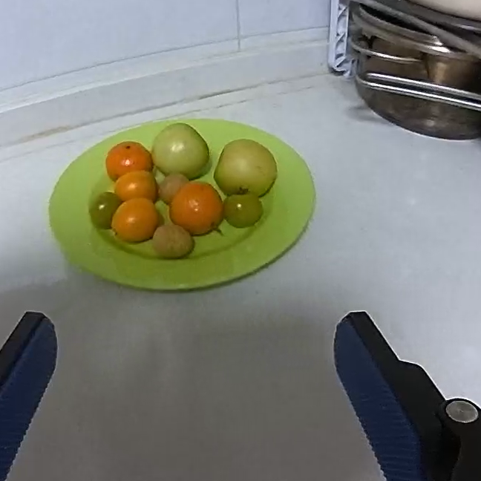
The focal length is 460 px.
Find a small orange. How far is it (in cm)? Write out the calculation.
Location: (124, 158)
Edge pixels: (105, 164), (149, 153)
Size in the image = sqrt((149 - 105)^2 + (164 - 153)^2) = 45 px
Real size: about 4.0 cm
Depth = focal length * real size / size in the image = 460 * 4.0 / 45 = 40.9 cm
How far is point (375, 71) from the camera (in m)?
0.46
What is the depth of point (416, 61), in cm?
40.4
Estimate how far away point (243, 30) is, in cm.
53.8
